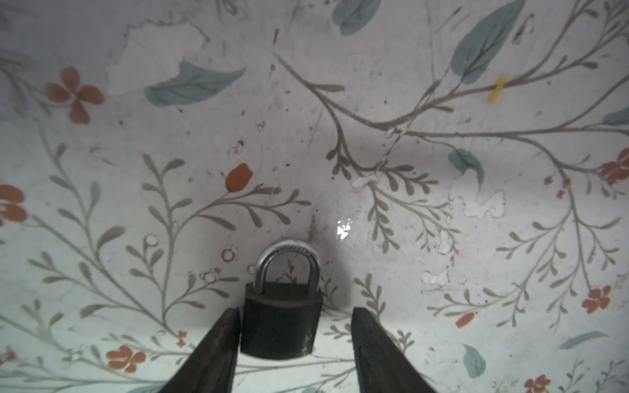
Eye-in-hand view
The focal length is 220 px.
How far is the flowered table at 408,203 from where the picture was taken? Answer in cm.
about 9.1 centimetres

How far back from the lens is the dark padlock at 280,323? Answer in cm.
about 8.5 centimetres

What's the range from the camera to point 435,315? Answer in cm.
about 11.2 centimetres

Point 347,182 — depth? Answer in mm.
about 86 millimetres

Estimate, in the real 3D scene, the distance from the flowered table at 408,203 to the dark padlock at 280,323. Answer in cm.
about 6.8 centimetres

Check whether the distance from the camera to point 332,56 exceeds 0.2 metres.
no

